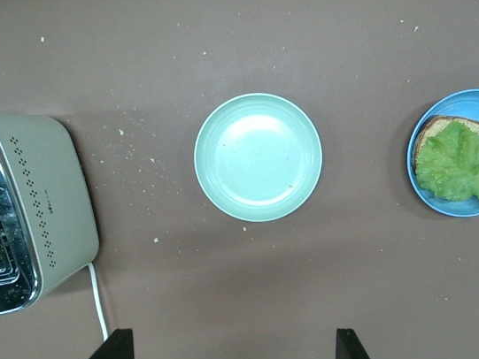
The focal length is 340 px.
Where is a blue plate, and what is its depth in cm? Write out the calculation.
Location: (258, 151)
Edges: (258, 94), (258, 221)
Apparent size = 221 - 94 = 127 px
True size ≈ 19.8 cm
Distance from the camera = focal length · true size / apparent size = 340 · 19.8 / 127 = 53.0 cm
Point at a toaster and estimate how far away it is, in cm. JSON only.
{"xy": [34, 222], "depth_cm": 40.7}
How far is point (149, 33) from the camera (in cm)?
51.8
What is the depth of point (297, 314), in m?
0.60
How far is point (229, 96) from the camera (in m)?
0.54
